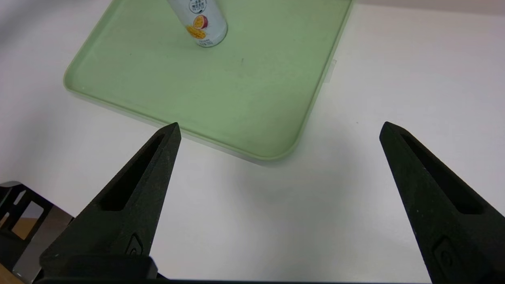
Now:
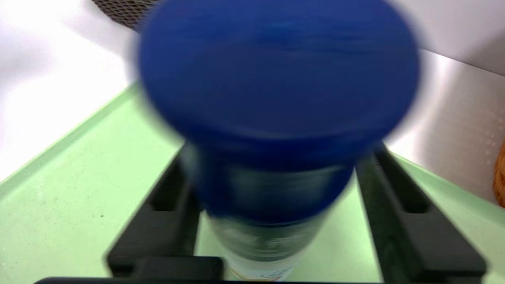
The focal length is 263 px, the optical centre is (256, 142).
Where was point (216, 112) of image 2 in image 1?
out of view
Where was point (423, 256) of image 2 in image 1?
on the gripper
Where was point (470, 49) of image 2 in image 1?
out of view
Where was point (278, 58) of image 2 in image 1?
out of view
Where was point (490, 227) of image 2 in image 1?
out of view
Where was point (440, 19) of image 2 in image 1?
out of view
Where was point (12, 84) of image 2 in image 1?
[50, 21]
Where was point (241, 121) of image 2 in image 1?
out of view
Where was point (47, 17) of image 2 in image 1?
out of view
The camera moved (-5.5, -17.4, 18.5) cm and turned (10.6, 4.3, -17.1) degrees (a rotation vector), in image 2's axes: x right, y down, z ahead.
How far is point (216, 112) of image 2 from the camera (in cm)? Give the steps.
Same point in image 1: out of view, so can't triangulate
Depth by eye ≈ 5.6 cm
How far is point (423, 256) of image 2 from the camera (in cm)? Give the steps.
Same point in image 1: it moves with the camera, so can't triangulate
Depth by eye ≈ 6.5 cm
